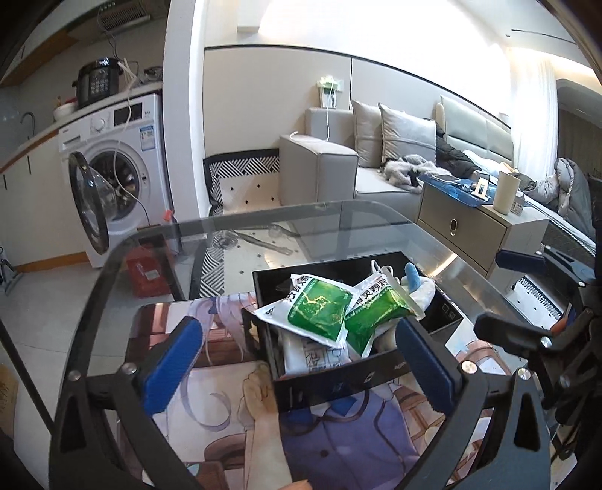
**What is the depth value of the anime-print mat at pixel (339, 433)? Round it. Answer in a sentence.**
The z-distance from the camera to the anime-print mat at pixel (339, 433) is 15 cm.

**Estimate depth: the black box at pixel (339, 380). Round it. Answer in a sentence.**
In this image, the depth of the black box at pixel (339, 380) is roughly 16 cm.

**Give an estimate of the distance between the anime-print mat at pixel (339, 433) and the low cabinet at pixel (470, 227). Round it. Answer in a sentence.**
A string stretched from the anime-print mat at pixel (339, 433) to the low cabinet at pixel (470, 227) would measure 77 cm.

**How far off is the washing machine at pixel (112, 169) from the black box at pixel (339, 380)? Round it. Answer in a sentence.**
Going straight from the black box at pixel (339, 380) to the washing machine at pixel (112, 169) covers 120 cm.

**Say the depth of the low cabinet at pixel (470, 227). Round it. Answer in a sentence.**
From the viewpoint of this photo, the low cabinet at pixel (470, 227) is 64 cm away.

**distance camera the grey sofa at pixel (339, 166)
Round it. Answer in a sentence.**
The camera is separated from the grey sofa at pixel (339, 166) by 89 cm.

